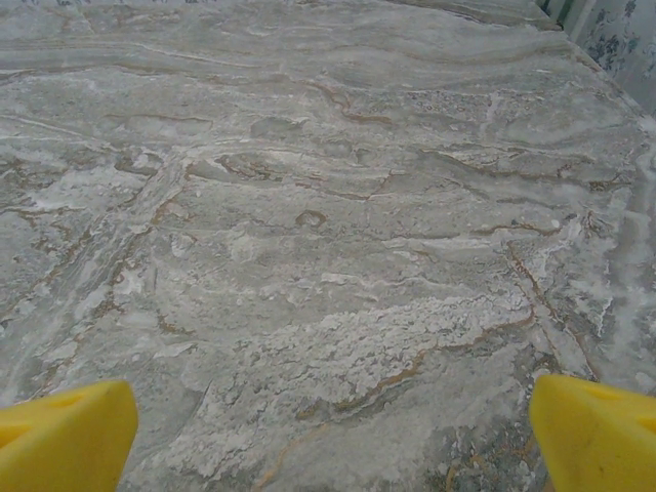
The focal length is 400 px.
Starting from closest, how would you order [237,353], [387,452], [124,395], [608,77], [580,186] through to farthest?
[124,395]
[387,452]
[237,353]
[580,186]
[608,77]

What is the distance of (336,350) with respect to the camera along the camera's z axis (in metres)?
0.158

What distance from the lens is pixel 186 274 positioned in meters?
0.178

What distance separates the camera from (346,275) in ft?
0.591

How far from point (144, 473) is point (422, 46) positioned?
318mm

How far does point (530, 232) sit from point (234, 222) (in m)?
0.146

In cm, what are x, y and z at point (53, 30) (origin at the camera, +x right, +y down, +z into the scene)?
(-21.7, -16.9, 31.1)

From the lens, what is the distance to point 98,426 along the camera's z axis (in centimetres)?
8.1

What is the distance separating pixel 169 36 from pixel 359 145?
7.55 inches

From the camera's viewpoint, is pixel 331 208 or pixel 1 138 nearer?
pixel 331 208

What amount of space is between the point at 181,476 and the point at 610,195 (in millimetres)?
237

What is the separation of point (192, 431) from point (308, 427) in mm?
40

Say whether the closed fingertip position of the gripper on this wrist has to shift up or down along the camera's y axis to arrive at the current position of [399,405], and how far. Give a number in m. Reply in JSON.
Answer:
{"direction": "down", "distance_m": 0.022}

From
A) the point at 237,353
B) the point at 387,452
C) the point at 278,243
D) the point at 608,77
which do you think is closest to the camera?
the point at 387,452

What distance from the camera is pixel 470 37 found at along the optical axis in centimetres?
31.6

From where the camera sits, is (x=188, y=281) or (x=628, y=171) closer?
(x=188, y=281)

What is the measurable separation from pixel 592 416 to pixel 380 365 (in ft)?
0.286

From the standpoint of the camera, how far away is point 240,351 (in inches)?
6.18

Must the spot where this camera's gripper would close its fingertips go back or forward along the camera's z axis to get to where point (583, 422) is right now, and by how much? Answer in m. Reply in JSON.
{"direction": "back", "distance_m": 0.017}

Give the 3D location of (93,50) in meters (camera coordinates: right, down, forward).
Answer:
(-0.176, -0.145, 0.295)

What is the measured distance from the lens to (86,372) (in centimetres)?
15.0

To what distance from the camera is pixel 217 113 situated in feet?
0.825

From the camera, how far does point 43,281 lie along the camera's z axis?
17.4 cm

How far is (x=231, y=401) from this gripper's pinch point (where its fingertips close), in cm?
6.7

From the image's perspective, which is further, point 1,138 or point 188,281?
point 1,138

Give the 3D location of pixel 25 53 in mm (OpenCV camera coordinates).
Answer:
(-222, -140, 289)

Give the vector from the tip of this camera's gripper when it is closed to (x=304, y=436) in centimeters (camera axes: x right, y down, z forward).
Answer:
(-1.0, 3.1, 4.5)
